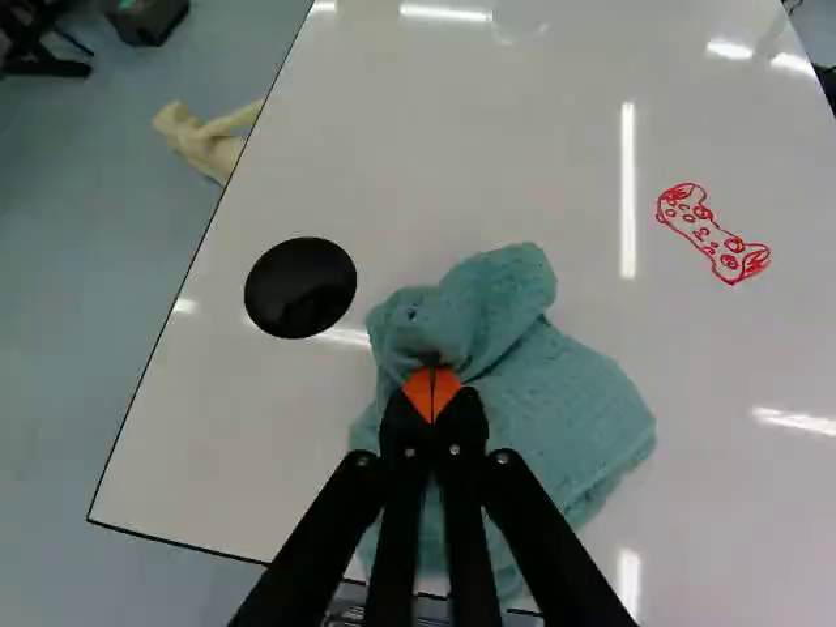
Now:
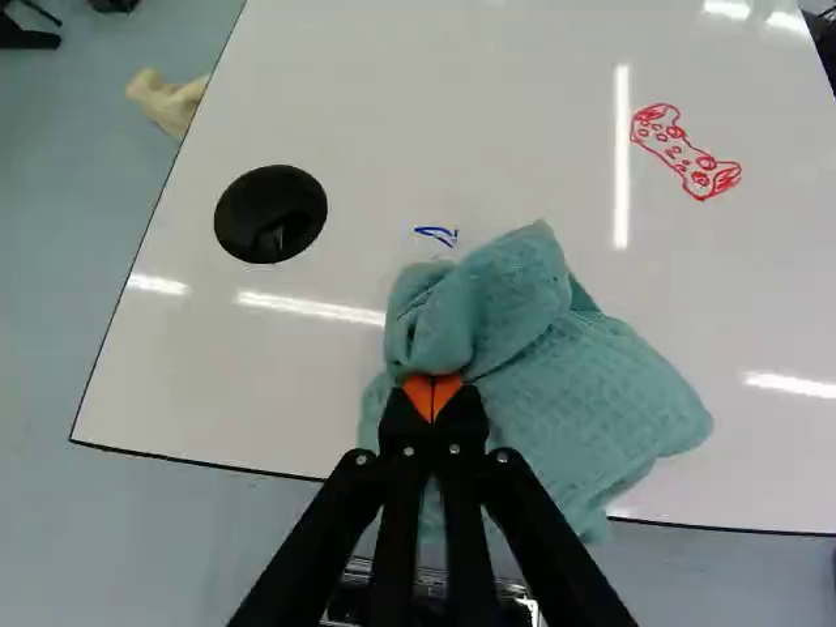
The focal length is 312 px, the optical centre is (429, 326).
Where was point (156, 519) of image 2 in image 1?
[152, 553]
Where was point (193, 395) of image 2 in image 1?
[216, 477]
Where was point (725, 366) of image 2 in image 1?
[760, 463]
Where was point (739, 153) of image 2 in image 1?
[767, 235]
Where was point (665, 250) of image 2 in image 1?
[696, 336]
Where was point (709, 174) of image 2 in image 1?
[738, 257]
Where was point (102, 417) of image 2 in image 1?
[122, 496]
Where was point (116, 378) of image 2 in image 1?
[139, 454]
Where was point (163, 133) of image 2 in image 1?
[186, 164]
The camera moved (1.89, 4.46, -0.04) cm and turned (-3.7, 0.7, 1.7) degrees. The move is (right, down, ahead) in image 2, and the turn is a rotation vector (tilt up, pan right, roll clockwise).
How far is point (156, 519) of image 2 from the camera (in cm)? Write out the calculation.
In image 1: (152, 553)
Lens distortion: too large to triangulate
Depth ≈ 83.7 cm
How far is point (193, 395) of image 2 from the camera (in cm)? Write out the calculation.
In image 1: (216, 477)
Lens distortion: small
Corrected for the turn = (216, 477) rotated by (3.7, -0.7, -1.7) degrees = (221, 460)
Parallax in y = 460 − 395 = 65 px
Pixels from centre = 460 − 326 = 134 px
Depth = (focal length × move down − pixels from centre × move ahead) / parallax = (312 × 4.46 − 134 × (-0.04)) / 65 = (1391.52 − (-5.36)) / 65 = 1396.88 / 65 = 21.5 cm
